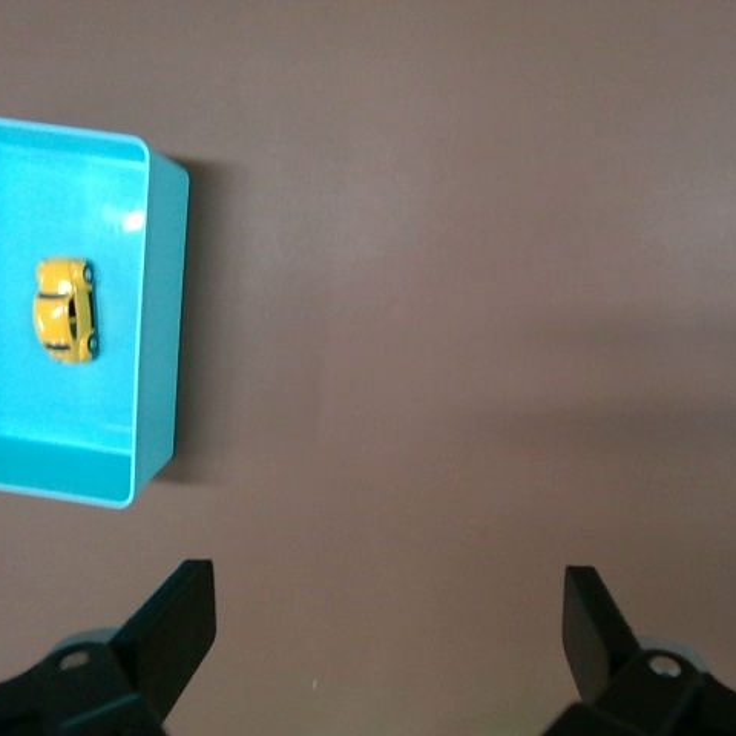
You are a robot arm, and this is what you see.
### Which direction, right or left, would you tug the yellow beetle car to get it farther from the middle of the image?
Left

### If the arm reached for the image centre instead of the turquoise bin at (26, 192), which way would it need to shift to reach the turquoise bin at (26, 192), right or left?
Left

